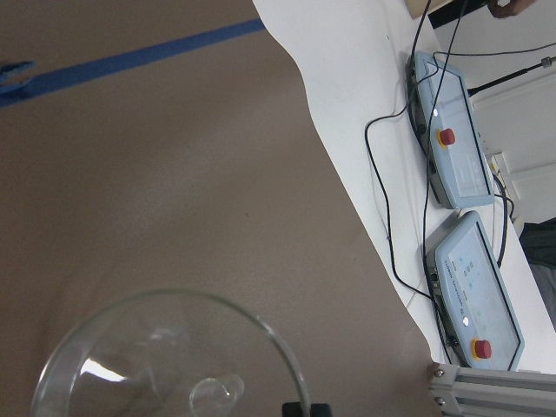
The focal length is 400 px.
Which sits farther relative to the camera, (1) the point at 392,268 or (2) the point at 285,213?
(1) the point at 392,268

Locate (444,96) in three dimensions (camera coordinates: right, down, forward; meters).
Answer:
(0.318, -0.217, 0.771)

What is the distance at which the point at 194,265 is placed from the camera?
0.249 m

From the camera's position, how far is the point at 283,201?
0.312 m

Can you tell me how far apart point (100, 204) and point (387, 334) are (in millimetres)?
273

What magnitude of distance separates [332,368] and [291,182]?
5.84 inches

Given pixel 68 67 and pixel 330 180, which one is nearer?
pixel 68 67

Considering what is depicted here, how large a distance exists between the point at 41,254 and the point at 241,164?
141mm

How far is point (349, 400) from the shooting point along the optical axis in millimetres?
318

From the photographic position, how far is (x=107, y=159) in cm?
22.5

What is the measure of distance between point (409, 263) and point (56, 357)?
0.534 metres

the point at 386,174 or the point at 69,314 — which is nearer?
the point at 69,314

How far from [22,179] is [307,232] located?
199 mm

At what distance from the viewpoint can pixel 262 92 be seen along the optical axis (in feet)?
1.046

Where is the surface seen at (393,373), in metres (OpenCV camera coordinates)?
(0.105, 0.148, 0.363)

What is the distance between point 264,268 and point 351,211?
0.118 metres

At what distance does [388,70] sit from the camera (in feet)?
2.298

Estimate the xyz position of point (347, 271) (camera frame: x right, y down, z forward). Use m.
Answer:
(0.060, 0.053, 0.348)

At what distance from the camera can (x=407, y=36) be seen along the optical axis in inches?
30.66

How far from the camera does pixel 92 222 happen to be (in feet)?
0.699

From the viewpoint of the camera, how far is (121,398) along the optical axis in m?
0.205

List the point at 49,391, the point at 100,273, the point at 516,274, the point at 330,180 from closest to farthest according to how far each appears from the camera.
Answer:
the point at 49,391, the point at 100,273, the point at 330,180, the point at 516,274

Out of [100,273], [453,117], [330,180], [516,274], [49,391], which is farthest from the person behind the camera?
[516,274]
